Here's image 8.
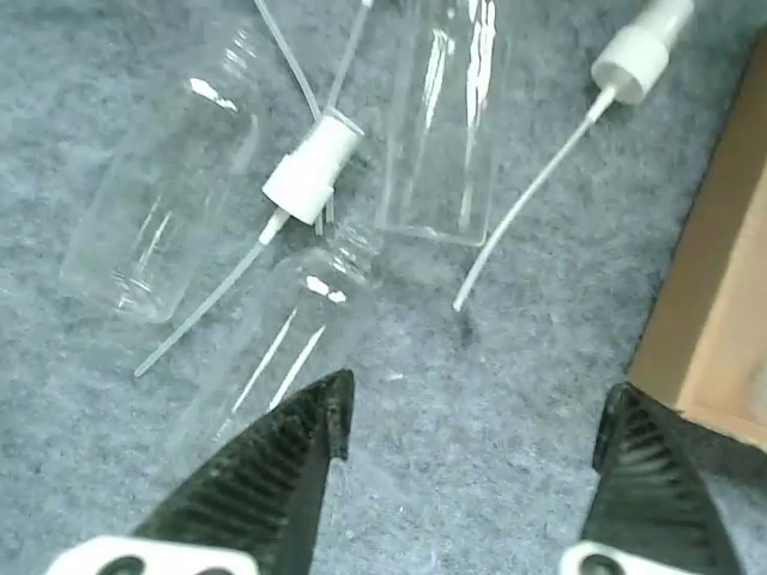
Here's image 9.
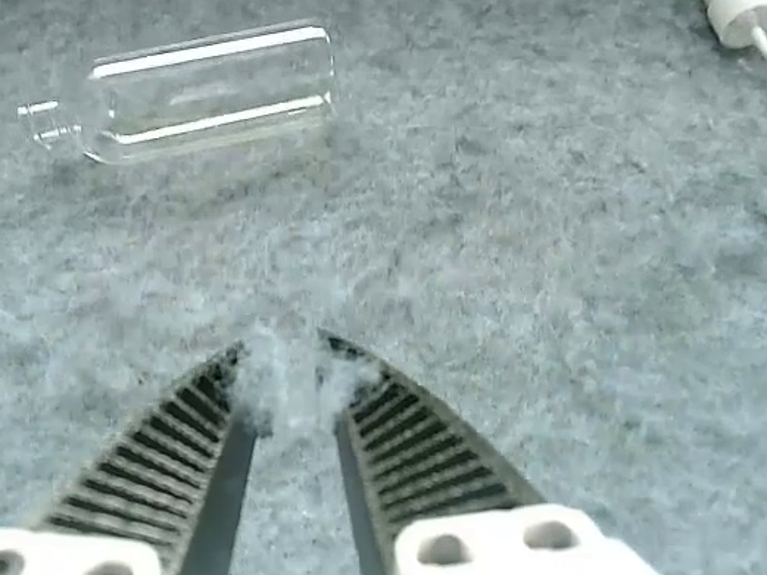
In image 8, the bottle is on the left.
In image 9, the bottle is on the left.
